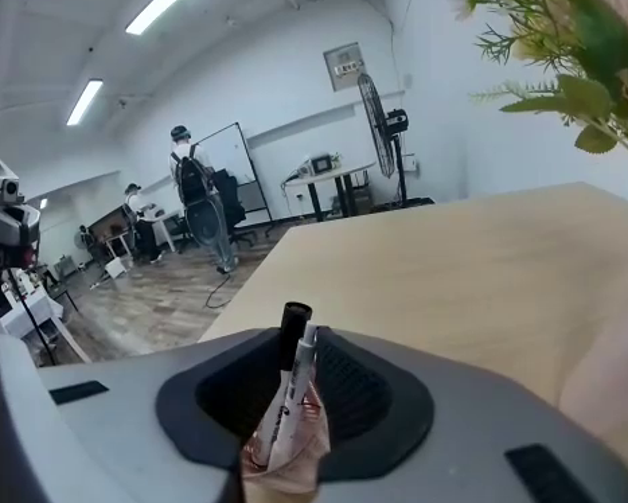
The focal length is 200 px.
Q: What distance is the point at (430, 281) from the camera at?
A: 28.4cm
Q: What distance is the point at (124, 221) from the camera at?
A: 328.1cm
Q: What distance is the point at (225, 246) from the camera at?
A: 219.0cm
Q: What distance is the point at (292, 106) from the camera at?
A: 232.1cm
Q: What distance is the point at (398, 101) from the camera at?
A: 206.4cm
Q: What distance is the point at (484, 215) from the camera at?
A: 39.4cm
